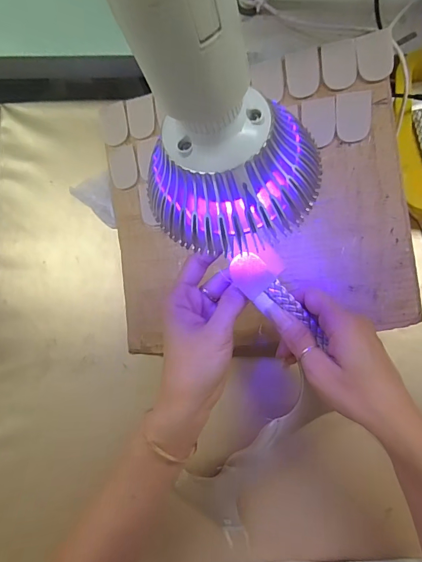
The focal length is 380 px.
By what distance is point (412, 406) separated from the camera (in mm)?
255

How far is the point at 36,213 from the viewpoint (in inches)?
18.52

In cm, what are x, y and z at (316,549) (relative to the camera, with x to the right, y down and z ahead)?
(11.1, 28.0, 37.6)

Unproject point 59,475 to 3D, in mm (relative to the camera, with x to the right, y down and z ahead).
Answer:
(-157, 208, 420)

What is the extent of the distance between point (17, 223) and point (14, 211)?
0.014 meters

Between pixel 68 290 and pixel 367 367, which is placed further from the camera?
pixel 68 290

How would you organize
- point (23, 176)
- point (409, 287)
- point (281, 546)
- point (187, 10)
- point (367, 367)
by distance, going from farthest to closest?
point (23, 176) → point (281, 546) → point (409, 287) → point (367, 367) → point (187, 10)

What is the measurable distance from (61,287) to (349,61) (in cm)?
38.4

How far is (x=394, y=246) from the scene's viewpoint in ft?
1.106

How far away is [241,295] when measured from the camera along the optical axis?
294 millimetres

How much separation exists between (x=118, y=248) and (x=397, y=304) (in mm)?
303

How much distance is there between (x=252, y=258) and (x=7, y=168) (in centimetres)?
34.8

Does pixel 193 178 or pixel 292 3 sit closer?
pixel 193 178

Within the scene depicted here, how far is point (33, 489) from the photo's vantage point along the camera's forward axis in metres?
0.420

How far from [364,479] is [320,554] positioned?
0.087 metres

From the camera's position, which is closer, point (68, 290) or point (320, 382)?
point (320, 382)

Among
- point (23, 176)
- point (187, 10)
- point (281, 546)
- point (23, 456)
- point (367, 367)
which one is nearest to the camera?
point (187, 10)

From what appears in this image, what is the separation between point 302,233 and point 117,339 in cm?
23.2

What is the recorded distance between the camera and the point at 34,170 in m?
0.478

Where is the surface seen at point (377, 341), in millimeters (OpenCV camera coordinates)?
(121, 45, 261)

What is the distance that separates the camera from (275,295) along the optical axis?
294 mm

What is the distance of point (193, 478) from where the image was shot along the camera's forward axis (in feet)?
1.250

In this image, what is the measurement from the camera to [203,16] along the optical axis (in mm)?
111
